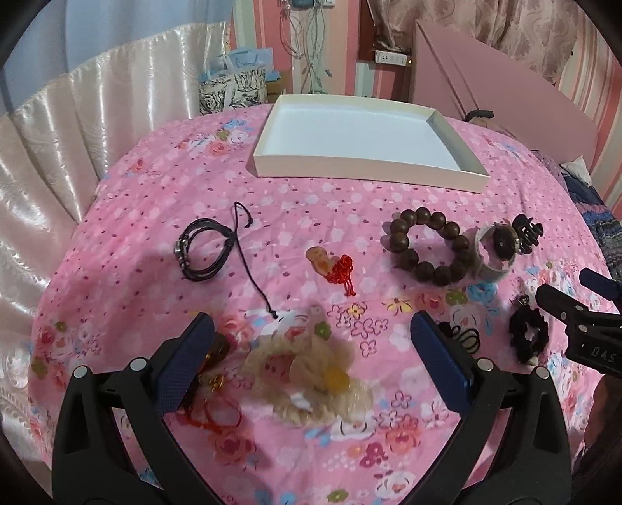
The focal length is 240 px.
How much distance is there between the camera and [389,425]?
0.132 meters

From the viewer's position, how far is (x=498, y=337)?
0.545 ft

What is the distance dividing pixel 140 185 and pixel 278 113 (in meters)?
0.276

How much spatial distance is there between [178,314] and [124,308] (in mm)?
66

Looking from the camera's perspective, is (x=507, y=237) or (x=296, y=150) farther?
(x=296, y=150)

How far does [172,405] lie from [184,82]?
0.646 m

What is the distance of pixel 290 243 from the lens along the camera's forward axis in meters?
0.235

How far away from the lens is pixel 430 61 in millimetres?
699

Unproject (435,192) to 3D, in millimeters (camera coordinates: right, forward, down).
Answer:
(169, 288, -75)

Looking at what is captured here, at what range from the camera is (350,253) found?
8.98 inches

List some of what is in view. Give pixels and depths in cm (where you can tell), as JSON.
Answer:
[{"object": "red charm", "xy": [338, 268], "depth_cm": 21.2}, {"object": "black cord bracelet", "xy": [206, 249]}, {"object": "beige fluffy flower scrunchie", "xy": [311, 385], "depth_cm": 13.0}, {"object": "white empty box", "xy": [369, 167], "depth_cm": 27.7}]

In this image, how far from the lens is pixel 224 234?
0.237 meters

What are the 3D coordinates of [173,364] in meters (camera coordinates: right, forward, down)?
(-0.049, 0.068, 0.042)

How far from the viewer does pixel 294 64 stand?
84.6 cm

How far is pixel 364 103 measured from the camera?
1.352ft

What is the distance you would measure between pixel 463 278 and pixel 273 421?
0.216 m

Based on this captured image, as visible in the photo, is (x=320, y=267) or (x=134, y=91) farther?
(x=134, y=91)

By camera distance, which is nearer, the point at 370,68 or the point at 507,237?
the point at 507,237
